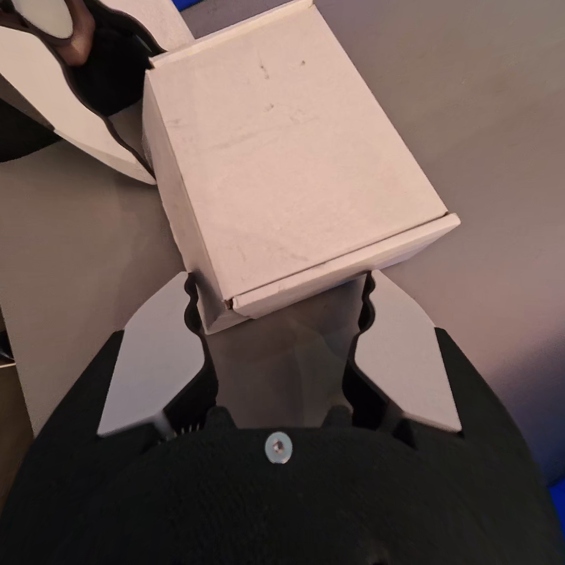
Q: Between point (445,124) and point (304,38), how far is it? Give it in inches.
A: 4.6 in
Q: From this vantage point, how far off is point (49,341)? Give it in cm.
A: 15.7 cm
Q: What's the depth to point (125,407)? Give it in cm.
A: 6.2 cm
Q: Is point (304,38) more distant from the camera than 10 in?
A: No
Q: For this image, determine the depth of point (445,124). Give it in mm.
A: 174 mm
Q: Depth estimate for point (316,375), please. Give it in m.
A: 0.141 m
